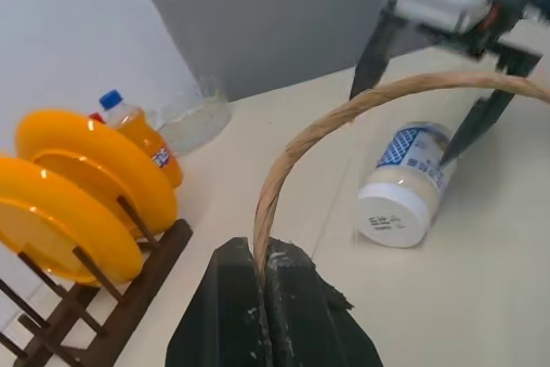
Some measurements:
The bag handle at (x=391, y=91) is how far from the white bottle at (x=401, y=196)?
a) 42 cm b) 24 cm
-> b)
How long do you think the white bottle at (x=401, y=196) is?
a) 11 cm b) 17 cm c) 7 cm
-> a)
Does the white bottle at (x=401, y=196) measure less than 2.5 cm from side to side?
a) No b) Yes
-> a)
